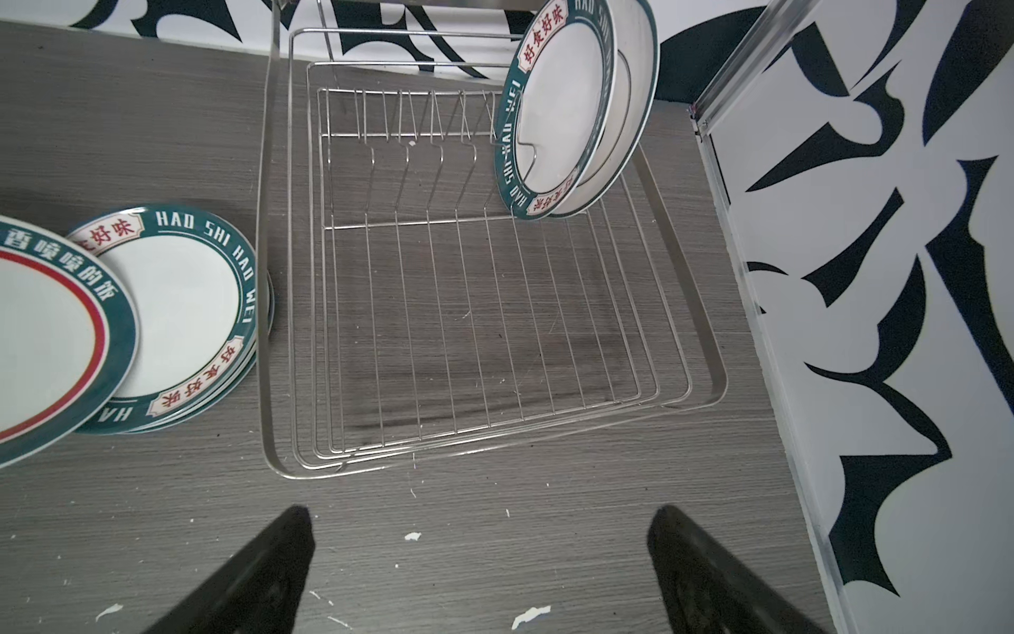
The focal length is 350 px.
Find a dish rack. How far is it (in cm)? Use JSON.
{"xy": [470, 328], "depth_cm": 35.8}
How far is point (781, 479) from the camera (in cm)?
35.6
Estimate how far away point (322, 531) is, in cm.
28.5
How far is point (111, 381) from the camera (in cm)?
26.2
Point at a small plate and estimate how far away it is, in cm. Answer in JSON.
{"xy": [177, 254], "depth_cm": 30.3}
